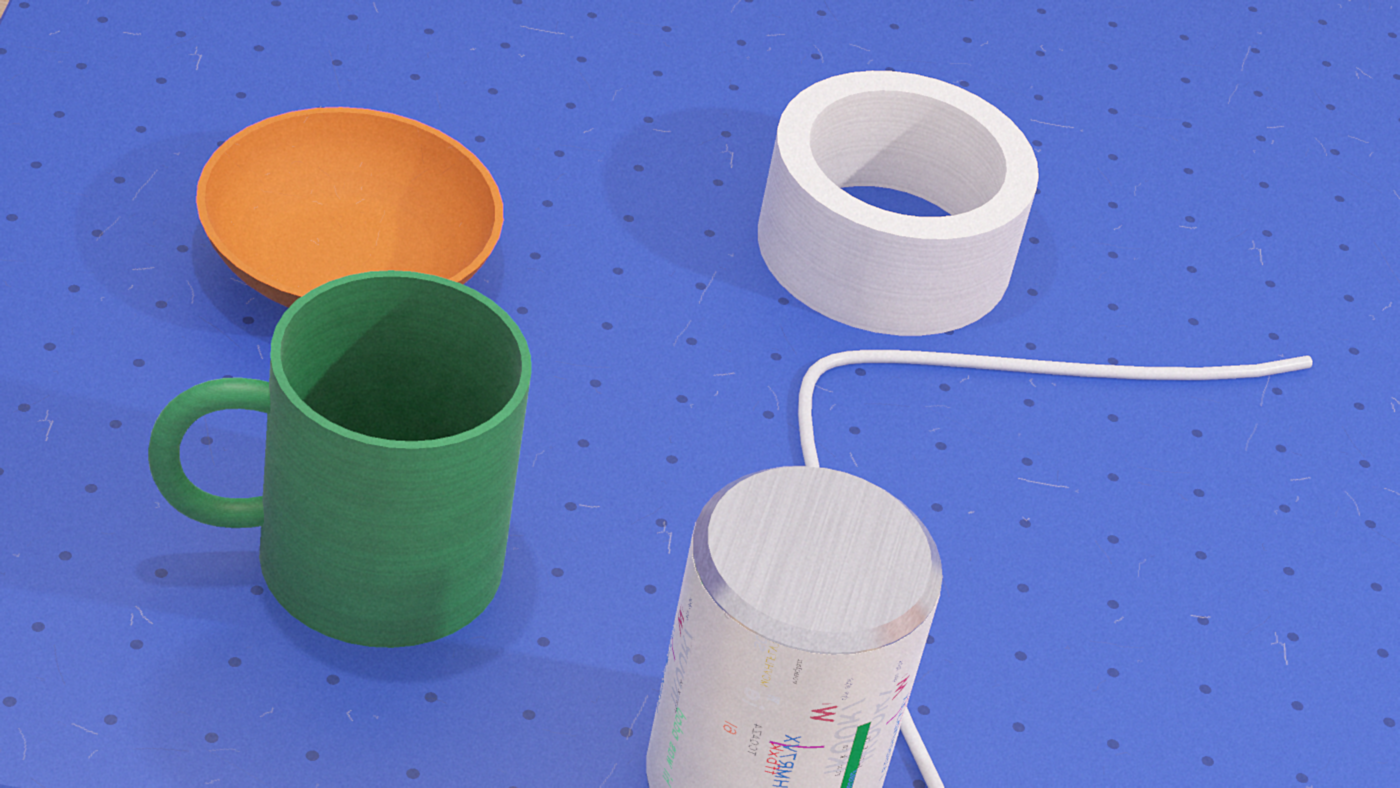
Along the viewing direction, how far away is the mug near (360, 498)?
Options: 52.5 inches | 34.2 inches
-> 34.2 inches
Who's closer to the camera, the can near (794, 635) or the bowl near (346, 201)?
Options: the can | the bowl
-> the can
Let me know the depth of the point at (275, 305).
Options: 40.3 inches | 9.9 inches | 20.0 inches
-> 40.3 inches
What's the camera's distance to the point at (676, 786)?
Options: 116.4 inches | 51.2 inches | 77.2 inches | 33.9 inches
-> 33.9 inches
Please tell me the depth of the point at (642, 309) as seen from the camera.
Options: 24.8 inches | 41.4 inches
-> 41.4 inches
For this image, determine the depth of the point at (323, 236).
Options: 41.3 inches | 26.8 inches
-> 41.3 inches
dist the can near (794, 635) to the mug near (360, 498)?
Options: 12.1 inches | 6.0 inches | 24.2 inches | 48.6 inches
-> 6.0 inches
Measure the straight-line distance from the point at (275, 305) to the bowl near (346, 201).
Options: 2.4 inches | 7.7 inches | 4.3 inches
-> 2.4 inches
